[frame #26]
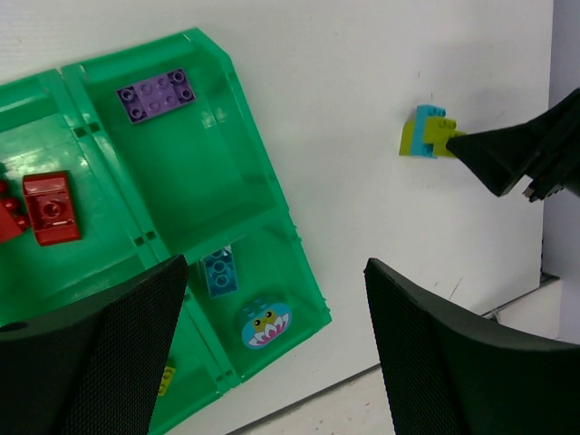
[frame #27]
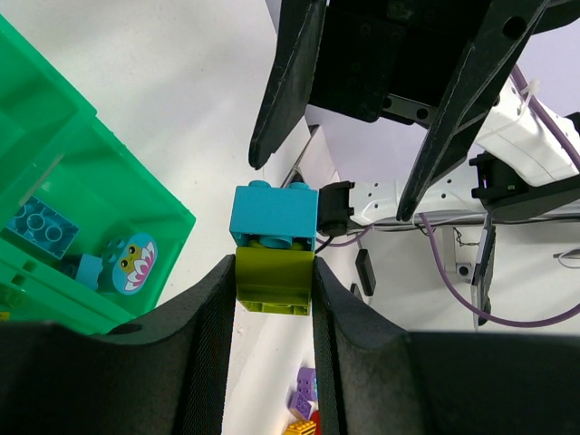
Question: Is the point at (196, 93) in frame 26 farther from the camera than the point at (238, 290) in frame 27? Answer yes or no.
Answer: Yes

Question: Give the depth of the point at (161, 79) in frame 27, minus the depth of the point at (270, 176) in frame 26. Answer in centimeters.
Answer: 11.6

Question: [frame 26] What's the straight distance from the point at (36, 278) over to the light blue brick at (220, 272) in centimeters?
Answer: 16.4

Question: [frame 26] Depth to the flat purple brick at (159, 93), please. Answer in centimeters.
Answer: 31.8

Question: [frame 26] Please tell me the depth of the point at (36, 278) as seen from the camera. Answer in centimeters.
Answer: 31.3

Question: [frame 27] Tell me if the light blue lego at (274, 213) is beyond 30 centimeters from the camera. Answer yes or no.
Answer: No

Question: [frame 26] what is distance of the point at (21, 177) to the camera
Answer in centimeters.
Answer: 29.8

